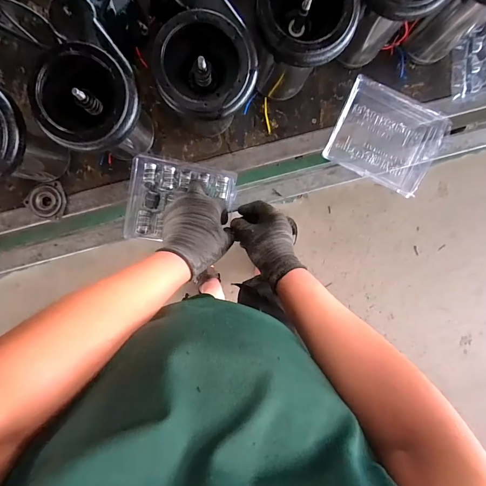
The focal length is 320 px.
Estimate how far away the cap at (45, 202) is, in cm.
54.9
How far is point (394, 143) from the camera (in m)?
0.53
